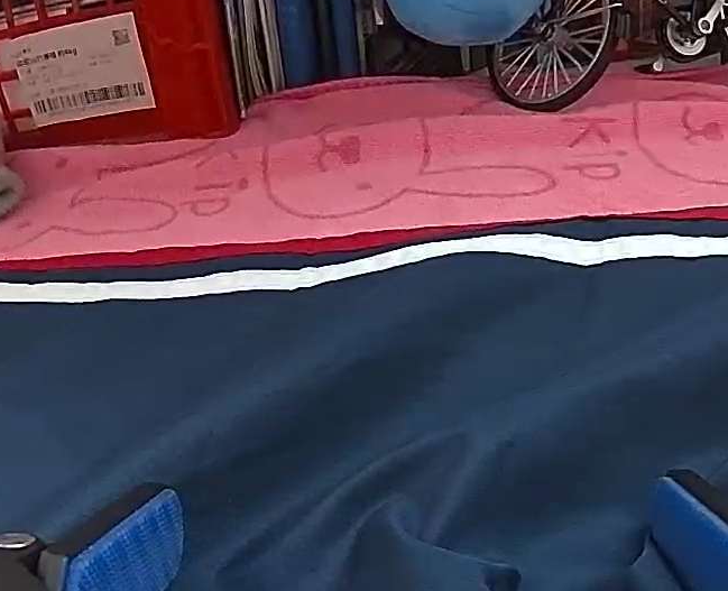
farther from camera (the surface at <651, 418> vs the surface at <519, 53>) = surface at <519, 53>
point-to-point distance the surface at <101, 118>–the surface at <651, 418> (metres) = 0.264
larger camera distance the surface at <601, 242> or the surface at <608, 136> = surface at <608, 136>
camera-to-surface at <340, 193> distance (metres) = 0.276
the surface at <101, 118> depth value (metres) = 0.333
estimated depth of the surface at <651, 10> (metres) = 0.318
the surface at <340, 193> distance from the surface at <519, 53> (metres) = 0.097
